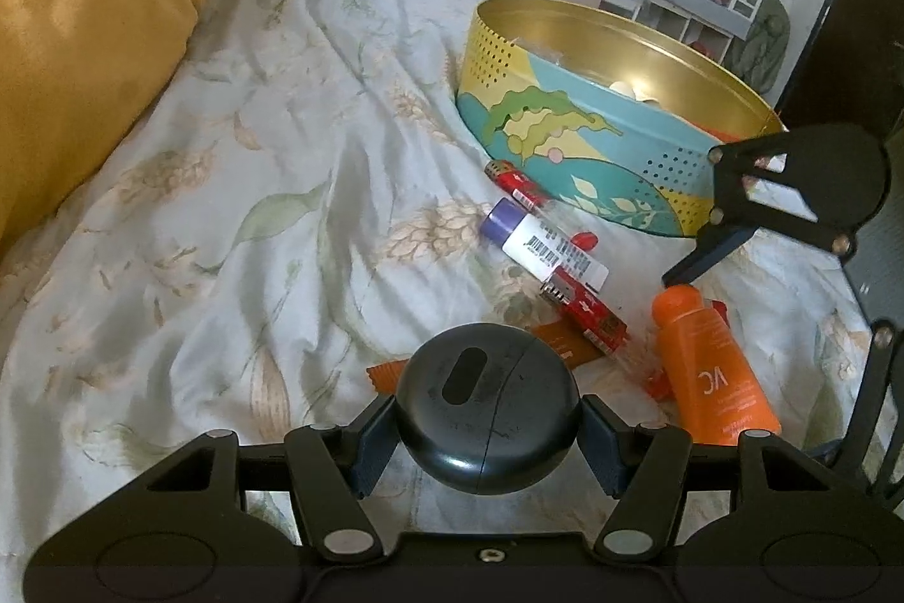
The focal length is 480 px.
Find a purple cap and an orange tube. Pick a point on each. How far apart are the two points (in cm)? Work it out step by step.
Purple cap: at (499, 225), depth ≈ 24.0 cm
Orange tube: at (719, 395), depth ≈ 19.7 cm
Difference across the image ≈ 12.9 cm
Depth difference = 24.0 − 19.7 = 4.3 cm
Total distance = √(difference across the image² + depth difference²) = √(12.9² + 4.3²) = 13.6 cm
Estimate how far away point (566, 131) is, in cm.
27.2
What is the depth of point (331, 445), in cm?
10.1
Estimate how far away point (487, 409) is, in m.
0.136
